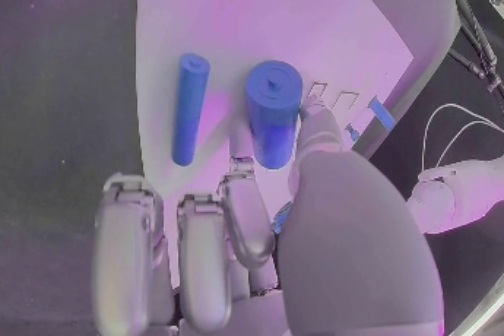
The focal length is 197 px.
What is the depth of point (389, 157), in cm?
71.9
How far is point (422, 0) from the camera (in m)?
0.176
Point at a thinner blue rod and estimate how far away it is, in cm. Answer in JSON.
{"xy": [187, 110], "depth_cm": 8.5}
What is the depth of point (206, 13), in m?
0.073
